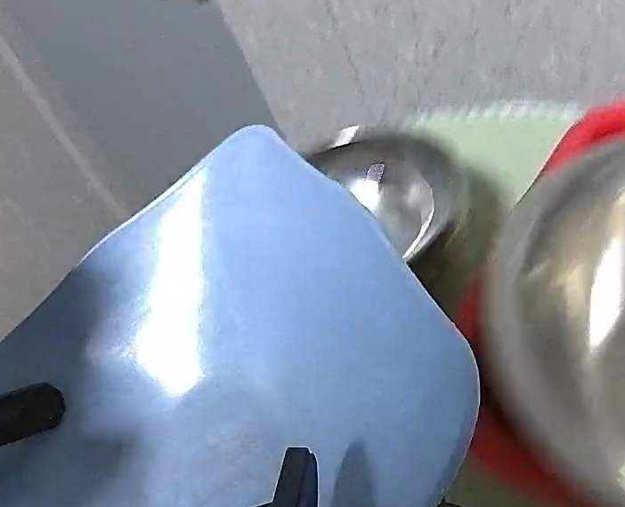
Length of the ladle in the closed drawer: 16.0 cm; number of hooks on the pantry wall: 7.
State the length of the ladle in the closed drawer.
16.0 cm
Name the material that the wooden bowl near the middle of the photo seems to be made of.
Not wooden; it's shiny metal.
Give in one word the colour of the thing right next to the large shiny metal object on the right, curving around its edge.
Red
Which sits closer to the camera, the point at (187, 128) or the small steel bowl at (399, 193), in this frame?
The small steel bowl at (399, 193)
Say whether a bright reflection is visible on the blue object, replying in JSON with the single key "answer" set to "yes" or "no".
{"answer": "yes"}
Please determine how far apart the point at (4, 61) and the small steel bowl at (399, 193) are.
Approximately 1.54 metres
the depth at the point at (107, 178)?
Approximately 1.73 metres
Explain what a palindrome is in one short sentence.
A palindrome is a word or phrase that reads the same forwards and backwards.
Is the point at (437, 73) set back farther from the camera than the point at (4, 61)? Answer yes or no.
No
